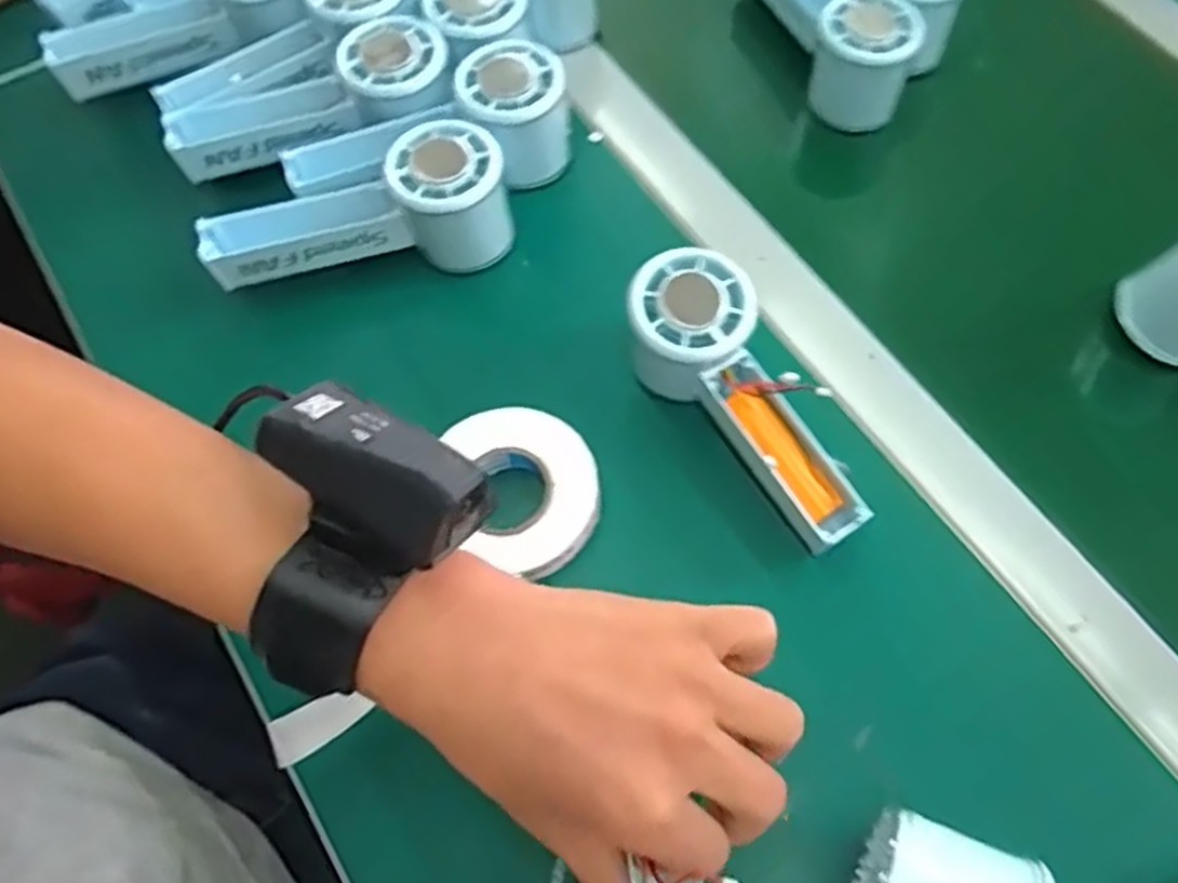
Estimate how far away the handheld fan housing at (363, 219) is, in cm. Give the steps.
Endpoints: (196, 248), (507, 194)
Physical size ≈ 16.4 cm
Size in pixels = sqrt((507 - 196)^2 + (248 - 194)^2) = 316 px
Focal length ≈ 820 px
Distance from the camera = focal length * physical size / size in pixels = 820 * 16.4 / 316 = 42.6 cm
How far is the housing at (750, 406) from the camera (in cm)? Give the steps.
Endpoints: (650, 257), (826, 551)
Physical size ≈ 16.3 cm
Size in pixels = sqrt((826 - 650)^2 + (551 - 257)^2) = 343 px
Distance from the camera = focal length * physical size / size in pixels = 820 * 16.3 / 343 = 39.0 cm
